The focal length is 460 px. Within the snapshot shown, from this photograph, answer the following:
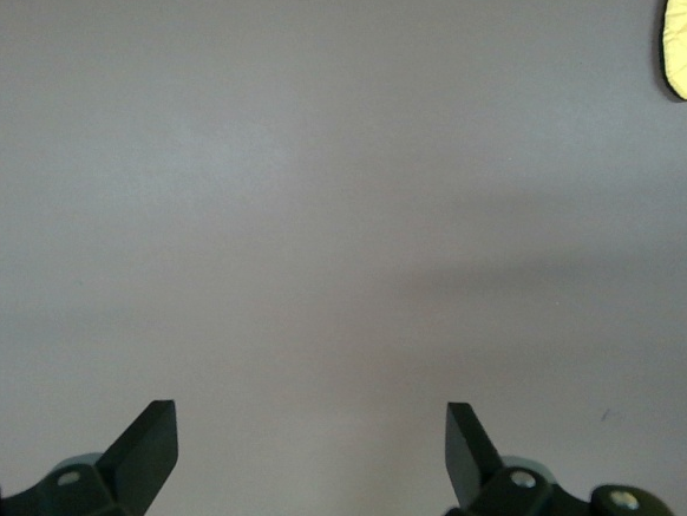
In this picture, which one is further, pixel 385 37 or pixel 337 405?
pixel 337 405

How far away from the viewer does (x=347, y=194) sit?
23.51 inches

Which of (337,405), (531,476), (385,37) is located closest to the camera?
(531,476)

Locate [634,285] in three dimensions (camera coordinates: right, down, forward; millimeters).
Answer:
(388, 36, 608)

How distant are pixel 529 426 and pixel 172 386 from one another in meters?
0.511

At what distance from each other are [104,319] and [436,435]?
498 millimetres

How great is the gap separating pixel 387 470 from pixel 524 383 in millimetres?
233

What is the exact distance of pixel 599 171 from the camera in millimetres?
584

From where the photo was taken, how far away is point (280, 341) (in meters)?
0.635

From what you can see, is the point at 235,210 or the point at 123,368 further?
the point at 123,368

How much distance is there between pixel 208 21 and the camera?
1.865 ft

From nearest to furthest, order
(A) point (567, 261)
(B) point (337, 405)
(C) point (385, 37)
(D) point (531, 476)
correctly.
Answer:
(D) point (531, 476) < (C) point (385, 37) < (A) point (567, 261) < (B) point (337, 405)

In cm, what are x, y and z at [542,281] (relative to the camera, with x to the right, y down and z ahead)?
(26.5, 3.1, 61.0)

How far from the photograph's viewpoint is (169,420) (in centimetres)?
14.5

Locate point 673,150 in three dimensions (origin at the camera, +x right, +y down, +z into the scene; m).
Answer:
(0.418, -0.136, 0.576)

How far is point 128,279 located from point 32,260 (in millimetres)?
137

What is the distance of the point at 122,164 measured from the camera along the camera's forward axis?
601 mm

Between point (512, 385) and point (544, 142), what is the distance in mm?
330

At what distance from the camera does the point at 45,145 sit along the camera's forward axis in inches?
23.63

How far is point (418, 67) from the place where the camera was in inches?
22.41

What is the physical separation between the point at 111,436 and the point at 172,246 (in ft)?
1.002

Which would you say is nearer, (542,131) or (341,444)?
(542,131)

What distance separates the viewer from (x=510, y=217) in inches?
23.49
